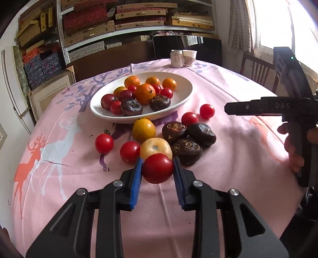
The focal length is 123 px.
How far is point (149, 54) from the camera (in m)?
1.14
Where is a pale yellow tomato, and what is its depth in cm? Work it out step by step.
Position in the image: (156, 148)
Edges: (140, 149), (170, 148)
Span in pixels = √((170 − 140)² + (149 − 148)²) = 30 px
Real span ≈ 3.9 cm
Depth = focal length × real span / span in pixels = 123 × 3.9 / 30 = 16.0 cm
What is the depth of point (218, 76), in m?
0.41
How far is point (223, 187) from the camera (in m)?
0.12
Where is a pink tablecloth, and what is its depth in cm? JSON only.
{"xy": [228, 172], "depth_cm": 13.8}
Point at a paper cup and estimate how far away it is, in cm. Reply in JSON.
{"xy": [189, 57], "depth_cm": 51.0}
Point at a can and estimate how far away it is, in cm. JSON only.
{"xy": [176, 58], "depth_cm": 51.0}
